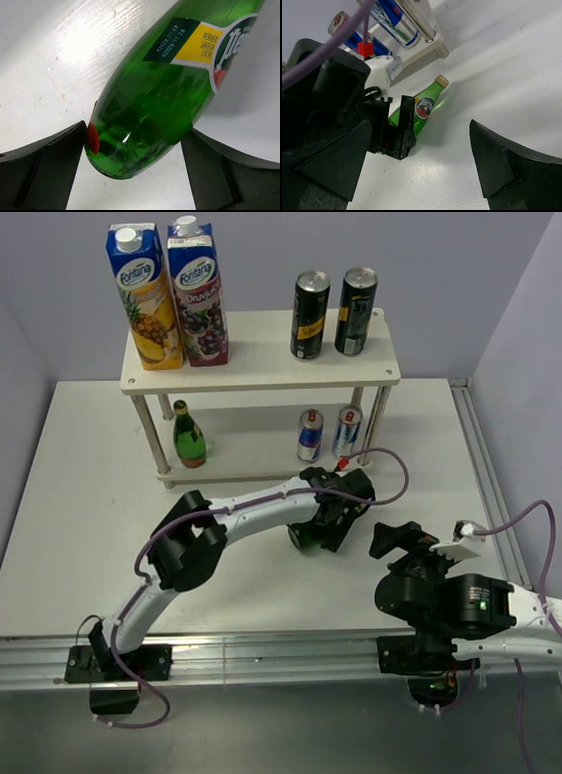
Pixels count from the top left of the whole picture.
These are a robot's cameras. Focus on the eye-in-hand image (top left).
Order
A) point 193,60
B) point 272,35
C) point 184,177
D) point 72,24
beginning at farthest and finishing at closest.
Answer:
point 184,177
point 72,24
point 272,35
point 193,60

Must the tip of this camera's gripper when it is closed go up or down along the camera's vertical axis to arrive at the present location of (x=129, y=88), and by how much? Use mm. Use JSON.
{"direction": "up", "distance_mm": 28}

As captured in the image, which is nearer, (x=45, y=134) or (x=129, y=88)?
(x=129, y=88)

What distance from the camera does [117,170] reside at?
10.9cm

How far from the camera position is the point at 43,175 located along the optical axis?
8.5 centimetres

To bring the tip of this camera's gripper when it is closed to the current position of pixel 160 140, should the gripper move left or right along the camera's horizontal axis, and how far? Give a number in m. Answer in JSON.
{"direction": "right", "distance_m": 0.018}

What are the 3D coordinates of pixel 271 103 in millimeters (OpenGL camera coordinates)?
(108, 2, -139)

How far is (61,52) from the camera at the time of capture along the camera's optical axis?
6.10 inches

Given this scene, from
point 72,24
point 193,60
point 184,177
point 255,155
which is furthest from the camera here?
point 184,177

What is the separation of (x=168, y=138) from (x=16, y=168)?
0.074 meters

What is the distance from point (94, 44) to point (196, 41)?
0.300 ft

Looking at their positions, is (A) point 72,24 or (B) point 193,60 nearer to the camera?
(B) point 193,60

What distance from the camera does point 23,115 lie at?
21.0 cm

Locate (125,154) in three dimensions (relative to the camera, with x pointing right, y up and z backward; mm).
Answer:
(-8, -29, -102)

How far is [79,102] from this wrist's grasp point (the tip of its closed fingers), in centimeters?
6.8

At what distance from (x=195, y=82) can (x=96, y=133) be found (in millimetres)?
65

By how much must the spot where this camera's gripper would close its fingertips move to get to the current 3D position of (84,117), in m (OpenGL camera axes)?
(-0.055, 0.005, -0.040)

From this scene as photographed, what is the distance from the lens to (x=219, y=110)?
152 mm

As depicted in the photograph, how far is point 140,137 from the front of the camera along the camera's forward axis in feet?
0.321

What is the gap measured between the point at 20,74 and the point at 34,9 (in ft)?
0.232

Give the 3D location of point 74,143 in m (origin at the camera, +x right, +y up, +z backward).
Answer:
(-0.047, -0.028, -0.125)

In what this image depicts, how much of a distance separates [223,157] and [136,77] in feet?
0.190

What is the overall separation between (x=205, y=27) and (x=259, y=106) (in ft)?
0.318

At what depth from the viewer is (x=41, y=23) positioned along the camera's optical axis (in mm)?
144

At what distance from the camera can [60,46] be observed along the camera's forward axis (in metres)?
0.152

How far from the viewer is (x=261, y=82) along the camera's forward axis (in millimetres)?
132

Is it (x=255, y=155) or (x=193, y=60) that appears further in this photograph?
(x=255, y=155)
